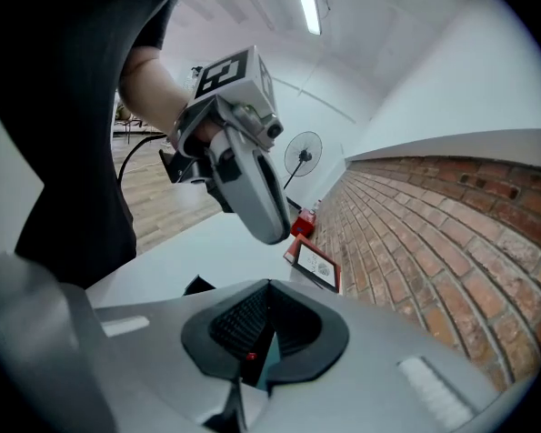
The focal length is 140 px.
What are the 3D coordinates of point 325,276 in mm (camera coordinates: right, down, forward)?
(199, 222, 458)

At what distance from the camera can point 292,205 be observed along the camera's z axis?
9.742 ft

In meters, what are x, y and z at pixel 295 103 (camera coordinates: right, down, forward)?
(0.487, -2.250, 2.217)

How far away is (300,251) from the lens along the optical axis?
1.632ft

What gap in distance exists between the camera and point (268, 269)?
42.1 centimetres

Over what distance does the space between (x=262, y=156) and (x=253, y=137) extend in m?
0.022

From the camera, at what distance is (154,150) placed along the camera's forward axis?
170.6 cm

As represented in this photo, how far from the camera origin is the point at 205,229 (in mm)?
403

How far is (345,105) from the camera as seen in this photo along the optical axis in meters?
1.885

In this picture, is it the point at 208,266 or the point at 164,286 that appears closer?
the point at 164,286

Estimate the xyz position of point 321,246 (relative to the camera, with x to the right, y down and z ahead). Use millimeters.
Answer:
(423, 255, 1084)

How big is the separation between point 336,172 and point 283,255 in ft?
8.015

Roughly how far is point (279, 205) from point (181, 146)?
107 millimetres

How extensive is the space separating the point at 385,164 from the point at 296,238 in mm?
1000

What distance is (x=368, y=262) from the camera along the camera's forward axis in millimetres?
488

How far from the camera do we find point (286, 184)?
2.498m

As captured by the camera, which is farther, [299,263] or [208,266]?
[299,263]

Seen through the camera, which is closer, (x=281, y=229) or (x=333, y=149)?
(x=281, y=229)

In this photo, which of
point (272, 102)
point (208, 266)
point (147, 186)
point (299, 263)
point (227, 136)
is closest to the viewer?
point (227, 136)

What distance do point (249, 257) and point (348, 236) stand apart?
672mm

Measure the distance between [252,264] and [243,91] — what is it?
40.6 cm

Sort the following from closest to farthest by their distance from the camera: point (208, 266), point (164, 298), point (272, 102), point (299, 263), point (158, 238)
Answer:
point (272, 102)
point (164, 298)
point (208, 266)
point (299, 263)
point (158, 238)

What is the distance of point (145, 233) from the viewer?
891 mm
